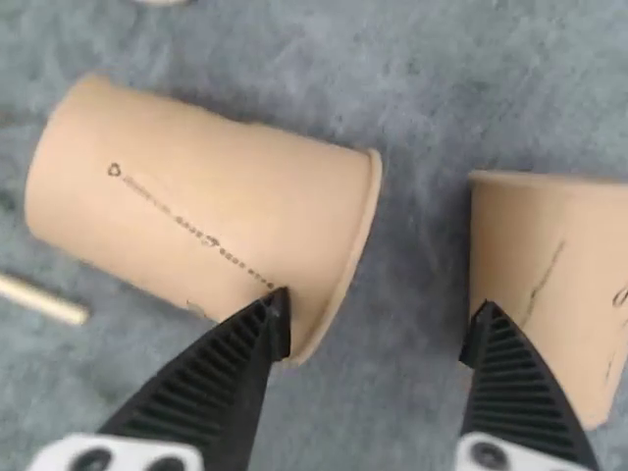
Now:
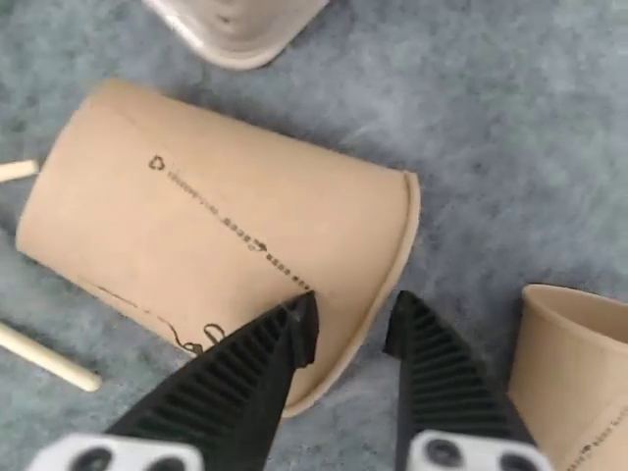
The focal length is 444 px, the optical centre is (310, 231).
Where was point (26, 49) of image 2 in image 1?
out of view
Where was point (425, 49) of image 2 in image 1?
out of view
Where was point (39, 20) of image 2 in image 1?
out of view
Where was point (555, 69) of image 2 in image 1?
out of view
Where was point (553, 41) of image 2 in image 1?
out of view
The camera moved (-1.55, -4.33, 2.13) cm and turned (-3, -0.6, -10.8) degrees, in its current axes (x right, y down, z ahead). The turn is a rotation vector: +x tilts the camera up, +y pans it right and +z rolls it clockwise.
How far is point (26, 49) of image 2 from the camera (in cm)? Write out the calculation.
Same point in image 1: out of view, so can't triangulate
Depth ≈ 12.7 cm
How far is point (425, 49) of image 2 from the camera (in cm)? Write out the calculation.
Same point in image 1: out of view, so can't triangulate
Depth ≈ 15.0 cm
